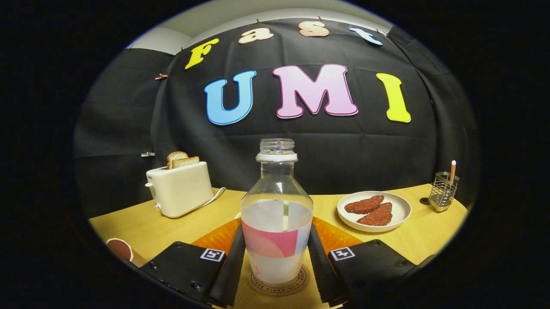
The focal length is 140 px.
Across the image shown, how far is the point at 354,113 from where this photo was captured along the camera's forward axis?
479mm

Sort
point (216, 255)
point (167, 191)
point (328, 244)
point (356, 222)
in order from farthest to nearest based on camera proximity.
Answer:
1. point (167, 191)
2. point (356, 222)
3. point (328, 244)
4. point (216, 255)

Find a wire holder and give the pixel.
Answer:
(444, 191)

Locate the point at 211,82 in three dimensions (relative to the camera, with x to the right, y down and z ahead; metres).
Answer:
(-0.388, -0.508, 0.618)

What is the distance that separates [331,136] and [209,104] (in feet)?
2.107

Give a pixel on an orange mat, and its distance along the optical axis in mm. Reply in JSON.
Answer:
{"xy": [217, 236], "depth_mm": 94}

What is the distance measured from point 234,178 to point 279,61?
0.698 metres

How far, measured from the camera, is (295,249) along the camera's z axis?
0.094 metres

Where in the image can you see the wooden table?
(429,234)

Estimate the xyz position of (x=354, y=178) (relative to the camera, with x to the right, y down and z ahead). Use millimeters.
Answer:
(308, 86, 516)

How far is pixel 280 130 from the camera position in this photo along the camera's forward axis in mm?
565

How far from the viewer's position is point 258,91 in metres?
0.562

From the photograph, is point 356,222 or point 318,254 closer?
point 318,254

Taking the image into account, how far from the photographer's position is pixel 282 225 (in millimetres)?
90

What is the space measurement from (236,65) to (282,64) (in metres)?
0.266

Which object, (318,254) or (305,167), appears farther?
(305,167)

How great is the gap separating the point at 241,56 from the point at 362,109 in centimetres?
70.0

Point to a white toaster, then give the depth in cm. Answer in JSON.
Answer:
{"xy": [180, 189], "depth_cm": 33.1}

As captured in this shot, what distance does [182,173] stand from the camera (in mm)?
343

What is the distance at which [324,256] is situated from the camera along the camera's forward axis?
0.069 metres

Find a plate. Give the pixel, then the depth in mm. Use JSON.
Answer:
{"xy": [374, 211], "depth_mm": 254}

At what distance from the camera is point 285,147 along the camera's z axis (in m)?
0.104

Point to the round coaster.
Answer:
(281,284)
